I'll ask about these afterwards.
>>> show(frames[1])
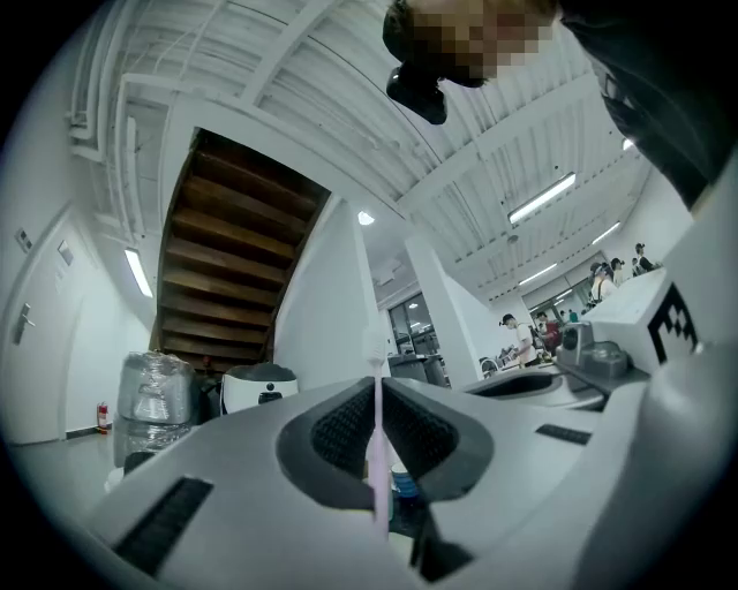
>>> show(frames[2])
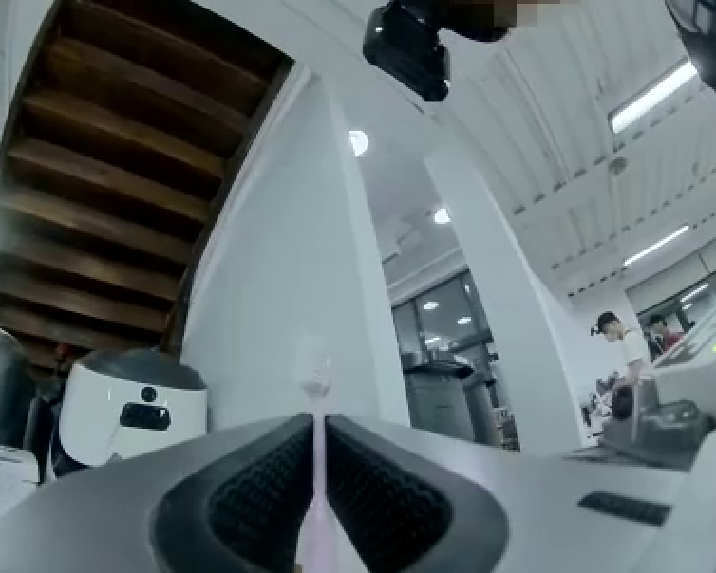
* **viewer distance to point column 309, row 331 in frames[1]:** 4ft
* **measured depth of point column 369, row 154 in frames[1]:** 4ft
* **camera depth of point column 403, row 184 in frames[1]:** 5ft
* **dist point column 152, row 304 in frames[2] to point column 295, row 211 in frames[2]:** 4ft
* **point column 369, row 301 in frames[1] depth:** 3ft
